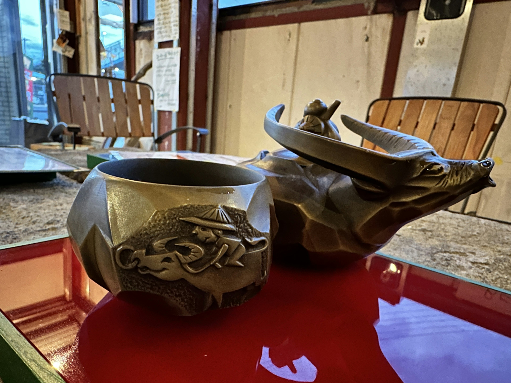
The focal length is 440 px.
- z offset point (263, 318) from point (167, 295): 1.5 inches
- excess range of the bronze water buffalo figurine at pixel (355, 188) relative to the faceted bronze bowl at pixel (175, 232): 2.3 inches
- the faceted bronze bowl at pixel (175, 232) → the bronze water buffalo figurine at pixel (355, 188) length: 4.3 inches
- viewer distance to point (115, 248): 7.6 inches
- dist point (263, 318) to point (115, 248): 3.5 inches
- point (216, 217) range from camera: 7.7 inches
